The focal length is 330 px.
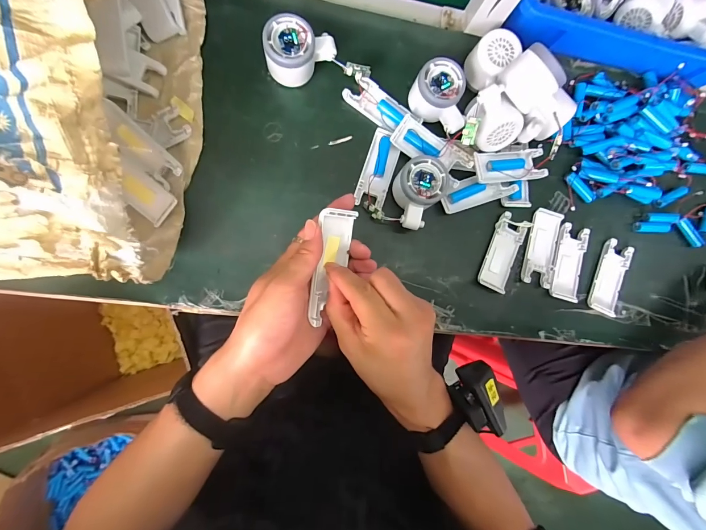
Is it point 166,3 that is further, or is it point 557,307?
point 557,307

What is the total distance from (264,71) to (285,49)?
5.6 centimetres

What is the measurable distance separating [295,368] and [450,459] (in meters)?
0.180

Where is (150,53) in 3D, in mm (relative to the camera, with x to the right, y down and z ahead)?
(-244, -254, 394)

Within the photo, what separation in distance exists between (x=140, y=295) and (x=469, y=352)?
3.432 ft

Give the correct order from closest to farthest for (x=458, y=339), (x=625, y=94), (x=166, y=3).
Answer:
(x=166, y=3) → (x=625, y=94) → (x=458, y=339)

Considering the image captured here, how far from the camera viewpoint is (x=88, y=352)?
1059 mm

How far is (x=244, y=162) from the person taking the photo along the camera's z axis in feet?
1.336

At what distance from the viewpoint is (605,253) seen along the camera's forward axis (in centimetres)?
47.0

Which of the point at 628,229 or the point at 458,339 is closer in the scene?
the point at 628,229

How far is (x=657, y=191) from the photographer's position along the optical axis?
47.0 centimetres

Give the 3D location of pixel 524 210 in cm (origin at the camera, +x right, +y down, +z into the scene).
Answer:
(23.8, -7.6, 45.3)

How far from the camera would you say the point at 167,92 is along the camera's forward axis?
396 mm

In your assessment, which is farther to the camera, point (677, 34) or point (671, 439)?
point (677, 34)

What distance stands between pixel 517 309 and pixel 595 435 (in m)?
0.351

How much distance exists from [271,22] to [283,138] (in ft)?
0.400

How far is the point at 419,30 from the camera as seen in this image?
45.1 cm

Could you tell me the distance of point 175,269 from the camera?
387 mm

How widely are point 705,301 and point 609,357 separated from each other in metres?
0.184

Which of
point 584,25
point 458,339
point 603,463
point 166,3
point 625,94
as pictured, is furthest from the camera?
point 458,339

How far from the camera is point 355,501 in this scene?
0.904ft

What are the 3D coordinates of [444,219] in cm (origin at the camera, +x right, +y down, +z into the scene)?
(12.5, -6.2, 44.6)

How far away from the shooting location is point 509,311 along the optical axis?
44.7cm
